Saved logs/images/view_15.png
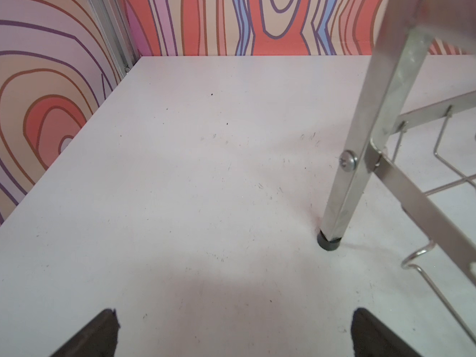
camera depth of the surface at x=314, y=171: 226 mm
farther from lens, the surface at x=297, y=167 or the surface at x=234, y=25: The surface at x=234, y=25
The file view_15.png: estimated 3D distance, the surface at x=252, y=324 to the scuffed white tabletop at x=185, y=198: 113 mm
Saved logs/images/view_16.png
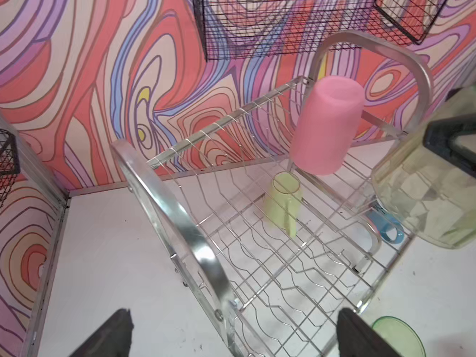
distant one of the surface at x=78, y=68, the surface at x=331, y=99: The surface at x=78, y=68
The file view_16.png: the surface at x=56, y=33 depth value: 441 mm
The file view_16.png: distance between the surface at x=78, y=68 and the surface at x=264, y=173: 504 mm
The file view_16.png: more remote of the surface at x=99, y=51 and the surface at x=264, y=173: The surface at x=264, y=173
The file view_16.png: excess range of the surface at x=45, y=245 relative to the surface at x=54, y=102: 86 mm
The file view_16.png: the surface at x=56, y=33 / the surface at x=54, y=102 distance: 138 mm
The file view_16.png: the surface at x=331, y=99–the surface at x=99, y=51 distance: 453 mm
